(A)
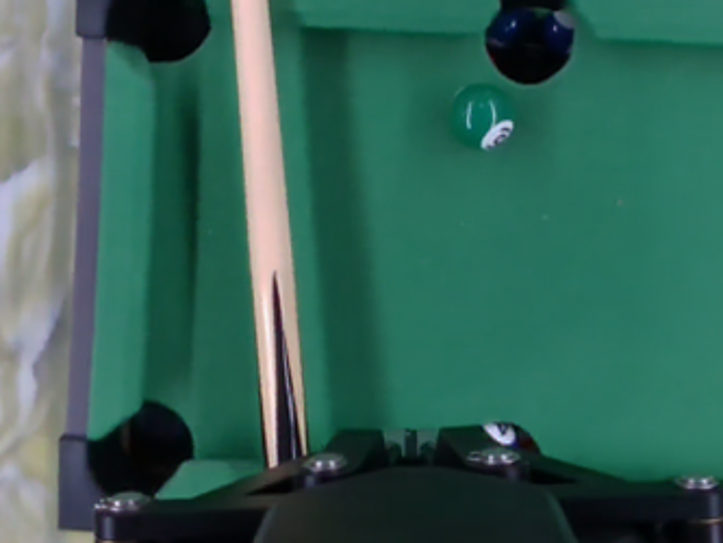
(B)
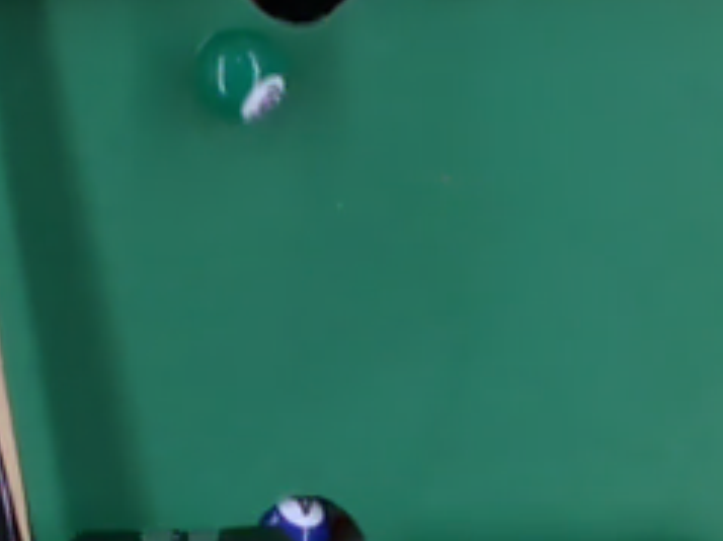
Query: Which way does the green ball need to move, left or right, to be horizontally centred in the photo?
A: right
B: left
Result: A: right
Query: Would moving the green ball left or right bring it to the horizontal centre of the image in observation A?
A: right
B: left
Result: B: left
